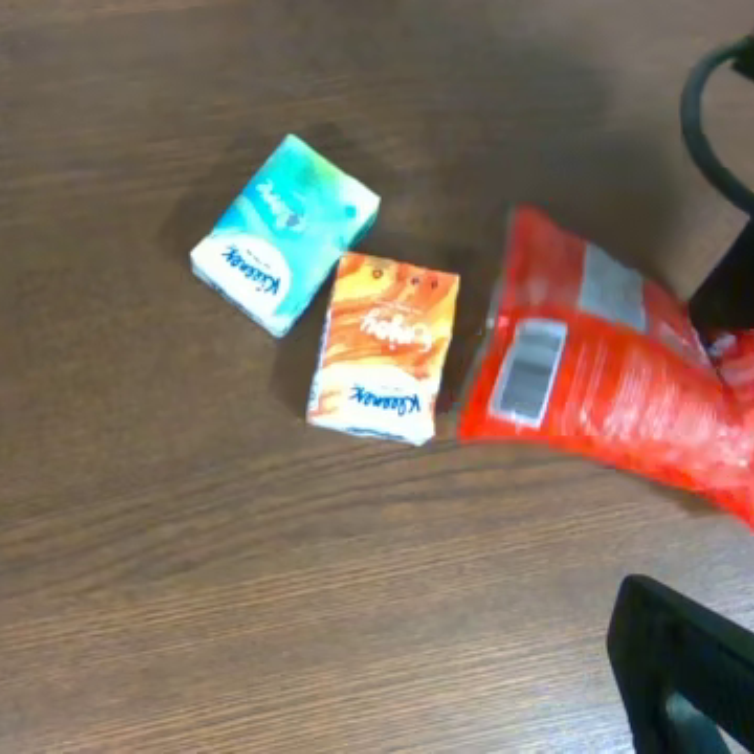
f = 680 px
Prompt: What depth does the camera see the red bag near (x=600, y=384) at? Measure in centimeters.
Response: 28.3 cm

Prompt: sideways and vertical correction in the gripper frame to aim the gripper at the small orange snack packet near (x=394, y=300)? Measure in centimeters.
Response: right 4.9 cm; down 2.6 cm

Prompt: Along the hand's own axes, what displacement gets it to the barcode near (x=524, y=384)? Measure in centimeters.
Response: right 10.3 cm; down 5.6 cm; forward 18.6 cm

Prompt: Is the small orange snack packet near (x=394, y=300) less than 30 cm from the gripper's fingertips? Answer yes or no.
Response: yes

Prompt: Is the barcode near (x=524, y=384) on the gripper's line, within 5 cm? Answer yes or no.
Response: no

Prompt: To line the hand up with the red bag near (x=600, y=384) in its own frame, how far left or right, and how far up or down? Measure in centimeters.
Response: right 13.3 cm; down 5.5 cm

